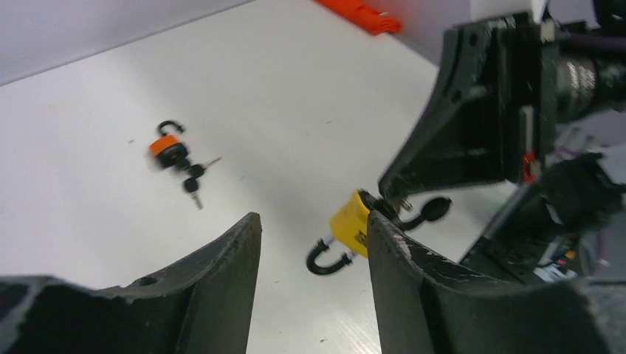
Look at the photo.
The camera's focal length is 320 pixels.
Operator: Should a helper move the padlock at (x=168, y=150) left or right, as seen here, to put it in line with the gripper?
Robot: right
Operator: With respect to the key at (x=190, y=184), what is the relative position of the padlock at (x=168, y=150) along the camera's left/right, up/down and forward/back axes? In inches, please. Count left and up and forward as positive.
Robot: +1.3, +2.0, +0.2
